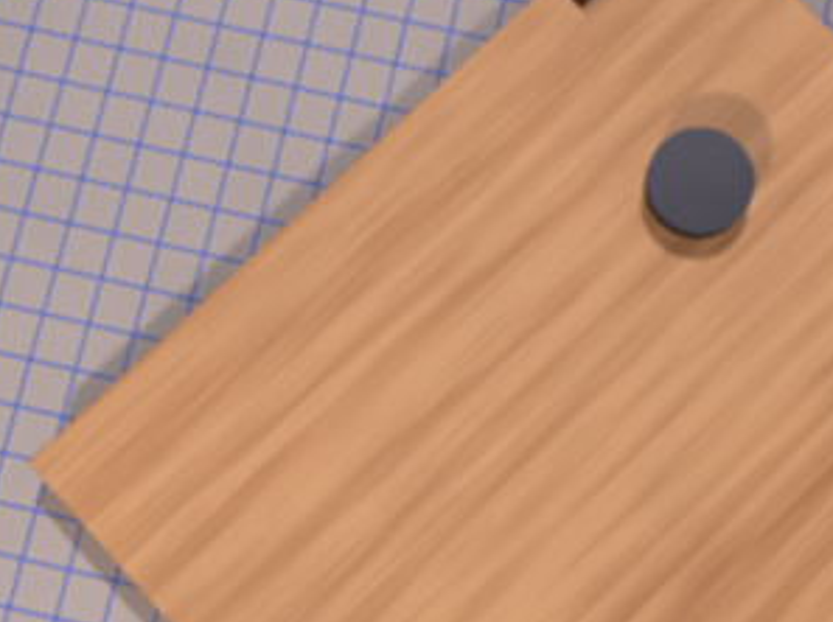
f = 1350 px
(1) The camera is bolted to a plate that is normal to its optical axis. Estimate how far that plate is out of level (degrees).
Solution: 8
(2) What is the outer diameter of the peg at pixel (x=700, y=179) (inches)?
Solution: 1
